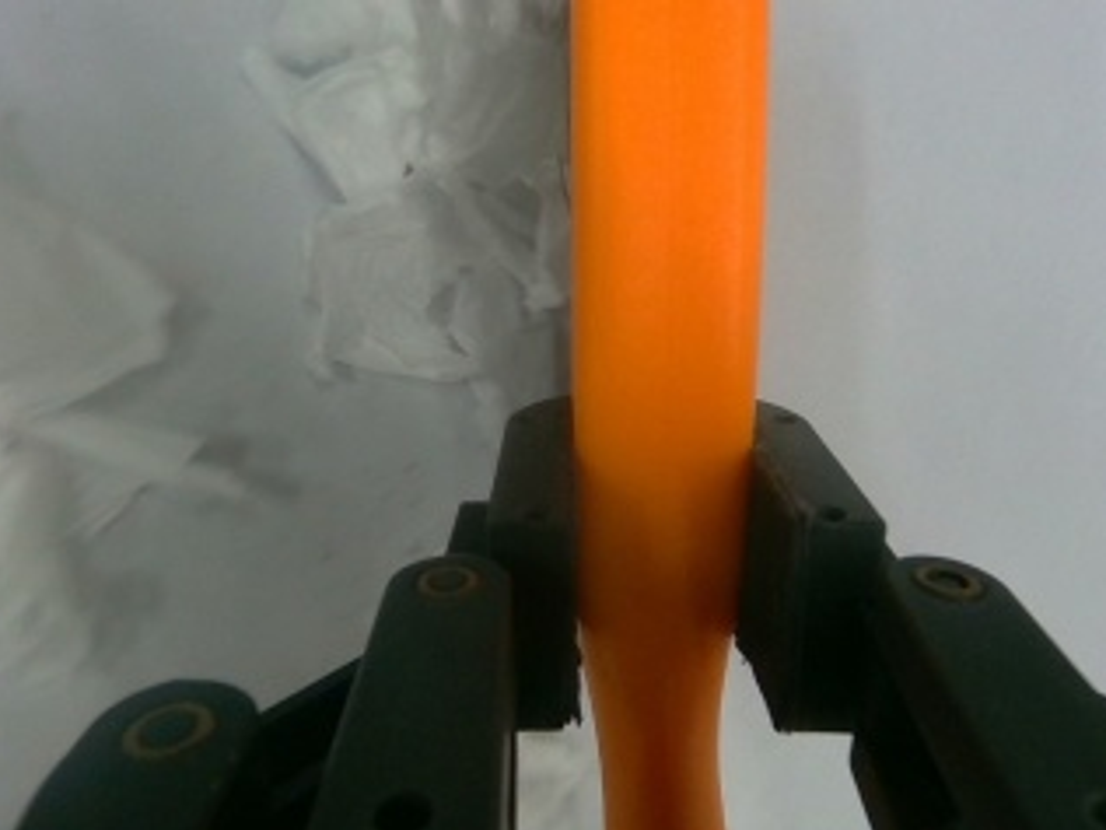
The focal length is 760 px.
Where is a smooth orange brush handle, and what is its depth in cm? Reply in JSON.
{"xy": [670, 54], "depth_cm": 8.0}
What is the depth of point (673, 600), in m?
0.092
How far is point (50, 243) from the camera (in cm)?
13.9
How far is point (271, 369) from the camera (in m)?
0.148
